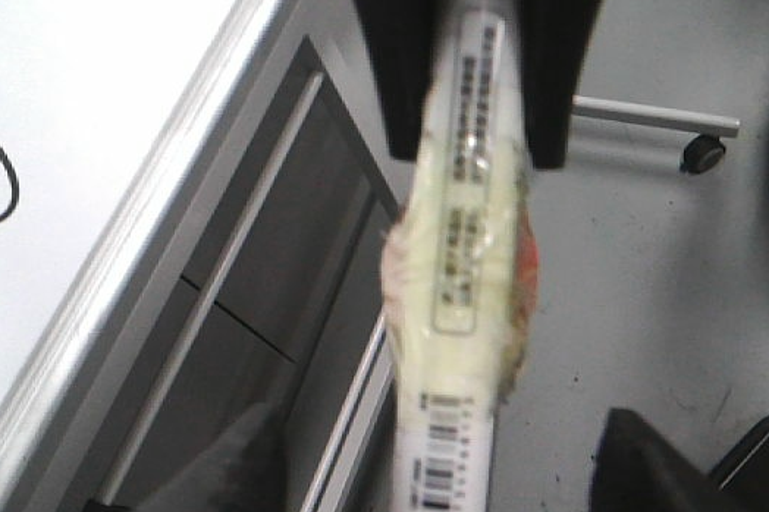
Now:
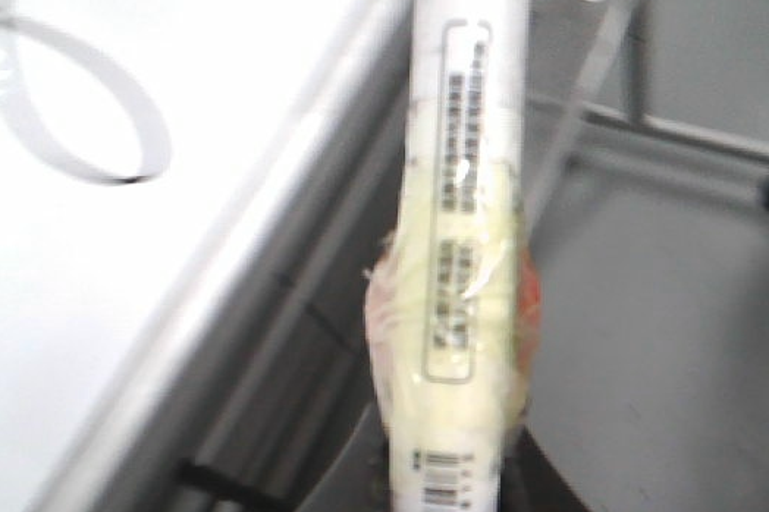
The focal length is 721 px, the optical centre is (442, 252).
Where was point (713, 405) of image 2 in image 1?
[651, 364]
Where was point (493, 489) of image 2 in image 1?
moved
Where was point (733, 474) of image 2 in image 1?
[673, 428]
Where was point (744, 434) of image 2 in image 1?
[681, 389]
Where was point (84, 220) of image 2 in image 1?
out of view
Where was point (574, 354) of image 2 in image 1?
hidden
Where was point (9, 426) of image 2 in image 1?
out of view
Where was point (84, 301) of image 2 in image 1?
out of view
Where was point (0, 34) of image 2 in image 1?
out of view
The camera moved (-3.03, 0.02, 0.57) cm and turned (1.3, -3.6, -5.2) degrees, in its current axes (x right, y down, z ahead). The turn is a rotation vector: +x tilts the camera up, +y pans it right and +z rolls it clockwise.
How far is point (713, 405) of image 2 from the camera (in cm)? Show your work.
Same point in image 1: (651, 364)
Lens distortion: small
Without the rotation = (651, 364) rotated by (-1.3, 3.6, 5.2) degrees = (690, 404)
Disparity in x = 690 - 713 = -23 px
Pixels from centre = 690 - 442 = 248 px
Depth = (focal length × move right - pixels from centre × move ahead) / disparity = (721 × (-3.03) - 248 × 0.57) / (-23) = (-2184.63 - 141.36) / (-23) = -2325.99 / (-23) = 101.1 cm
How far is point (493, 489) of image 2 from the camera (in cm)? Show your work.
Same point in image 1: it moved, so can't triangulate
Depth by eye ≈ 9.0 cm
